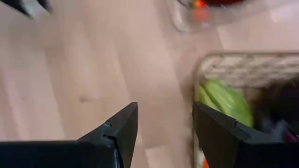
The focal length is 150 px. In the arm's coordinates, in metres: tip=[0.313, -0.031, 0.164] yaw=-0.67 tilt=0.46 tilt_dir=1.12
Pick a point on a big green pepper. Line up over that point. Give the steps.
Big green pepper: pixel (226, 99)
Where the gripper would land: (164, 101)
Gap right in the image ~ 0.085 m
Gap up in the image ~ 0.005 m
Image right, in the arm's axes = (cos(yaw), sin(yaw)) = (cos(-0.67), sin(-0.67)) = (0.784, -0.621)
Image up, in the arm's axes = (-sin(yaw), cos(yaw)) = (0.621, 0.784)
Move = gap right * image right + gap up * image up = 0.085 * (0.784, -0.621) + 0.005 * (0.621, 0.784) = (0.070, -0.049) m
Goal = tip + move = (0.313, -0.031) + (0.070, -0.049) = (0.383, -0.080) m
Length of the move = sqrt(0.070**2 + (-0.049)**2) = 0.085 m
Lined up to begin with (within 0.02 m)? 0.085 >= 0.02, so no
